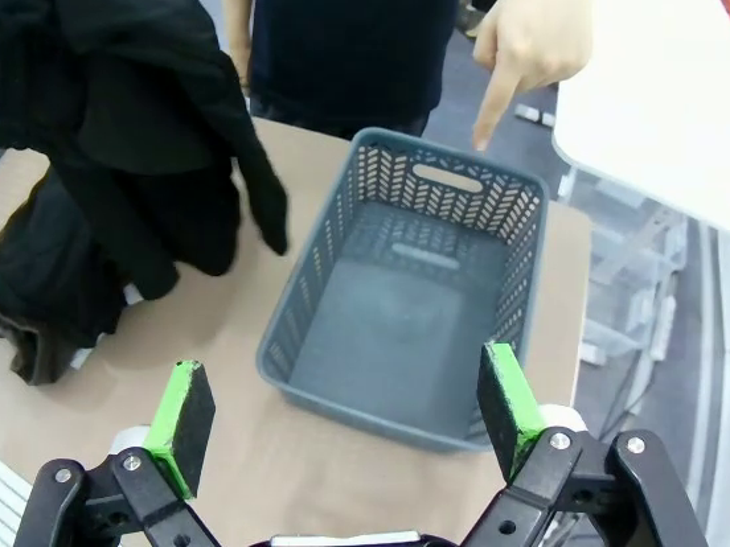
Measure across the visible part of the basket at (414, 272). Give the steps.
Actual span ~ 22.6 cm
Opposite edges: (305, 249), (528, 334)
Span in the image = sqrt((528 - 305)**2 + (334 - 249)**2) = 239 px
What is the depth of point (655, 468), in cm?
7.8
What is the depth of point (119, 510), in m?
0.083
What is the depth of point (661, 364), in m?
1.447
